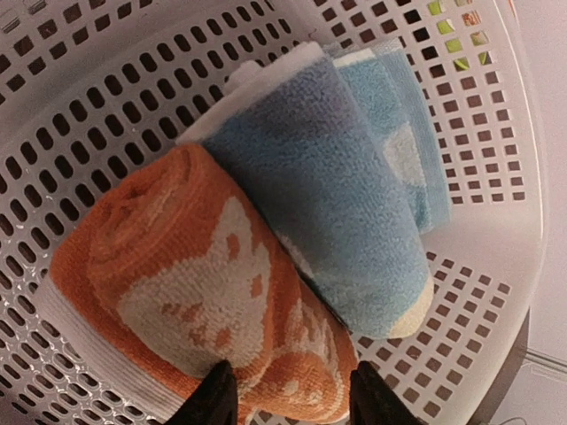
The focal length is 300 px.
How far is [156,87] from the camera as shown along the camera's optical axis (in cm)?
11.6

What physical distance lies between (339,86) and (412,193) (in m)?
0.10

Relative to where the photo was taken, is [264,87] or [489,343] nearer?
[264,87]

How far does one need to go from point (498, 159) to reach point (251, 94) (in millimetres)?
148

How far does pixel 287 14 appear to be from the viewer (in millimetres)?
143

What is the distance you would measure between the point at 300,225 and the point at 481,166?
128 mm

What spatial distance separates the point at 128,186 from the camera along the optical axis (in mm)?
98

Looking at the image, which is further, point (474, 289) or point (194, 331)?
point (474, 289)

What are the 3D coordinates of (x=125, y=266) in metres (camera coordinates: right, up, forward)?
(-0.046, -0.013, 0.074)

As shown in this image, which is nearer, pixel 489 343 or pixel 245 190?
pixel 245 190

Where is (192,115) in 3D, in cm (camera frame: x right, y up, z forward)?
(-4.6, 4.9, 12.7)

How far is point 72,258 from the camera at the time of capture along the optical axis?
8.6cm

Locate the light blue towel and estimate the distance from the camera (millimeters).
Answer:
[328,195], 103 millimeters

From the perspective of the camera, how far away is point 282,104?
0.09m

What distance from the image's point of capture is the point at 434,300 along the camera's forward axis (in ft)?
0.54

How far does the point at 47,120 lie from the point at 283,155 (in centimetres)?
10.4

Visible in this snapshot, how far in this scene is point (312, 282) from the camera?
0.426 feet

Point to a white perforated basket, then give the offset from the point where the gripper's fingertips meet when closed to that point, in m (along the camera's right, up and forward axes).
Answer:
(106, 97), offset (-0.081, 0.107, 0.012)

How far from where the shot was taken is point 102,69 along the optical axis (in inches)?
4.01
